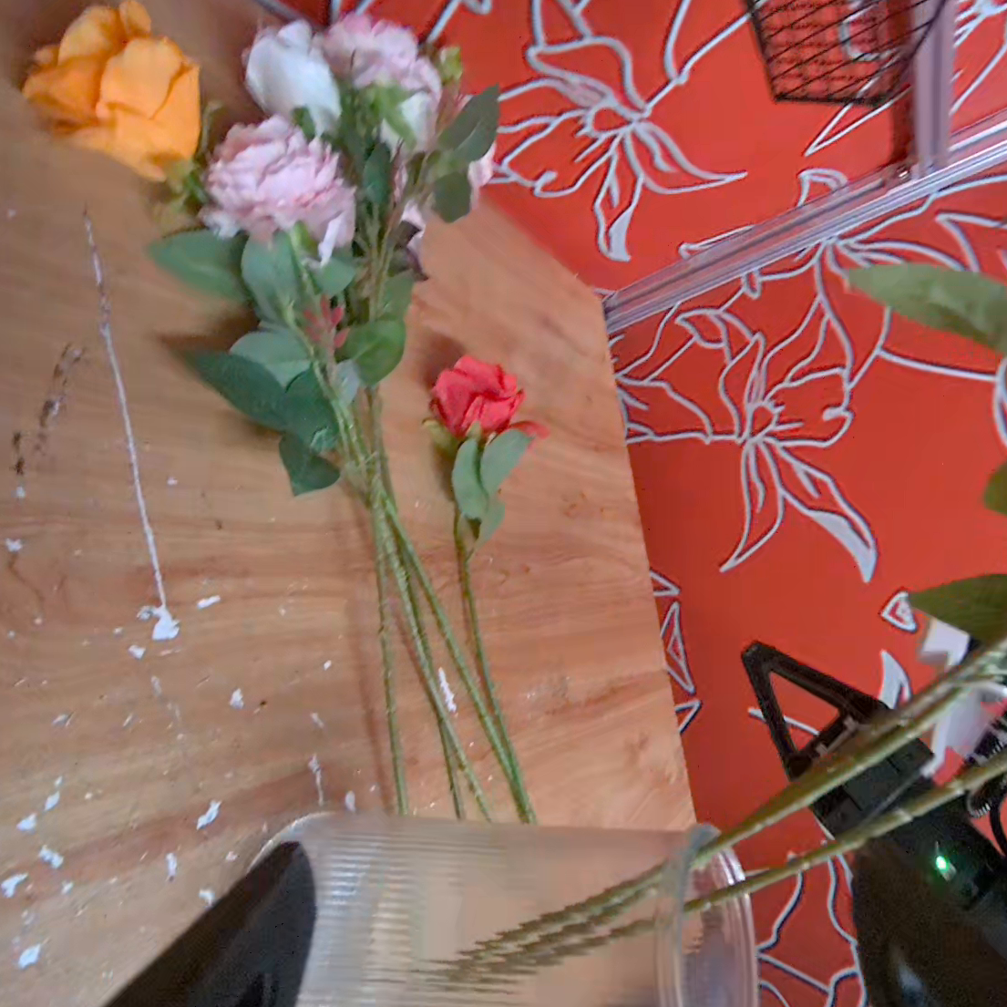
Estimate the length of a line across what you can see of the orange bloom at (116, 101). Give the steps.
Physical size: about 5.8 cm
Opposite edges: (72, 142), (176, 47)
Size in pixels = sqrt((176 - 72)^2 + (142 - 47)^2) = 141 px
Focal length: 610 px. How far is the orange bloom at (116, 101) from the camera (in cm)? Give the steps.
Distance from the camera = focal length * physical size / size in pixels = 610 * 5.8 / 141 = 25.1 cm
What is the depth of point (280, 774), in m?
0.29
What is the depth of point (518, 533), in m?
0.51
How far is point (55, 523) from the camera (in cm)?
23.3
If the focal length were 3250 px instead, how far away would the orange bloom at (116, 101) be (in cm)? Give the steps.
Distance from the camera = focal length * physical size / size in pixels = 3250 * 5.8 / 141 = 133.7 cm
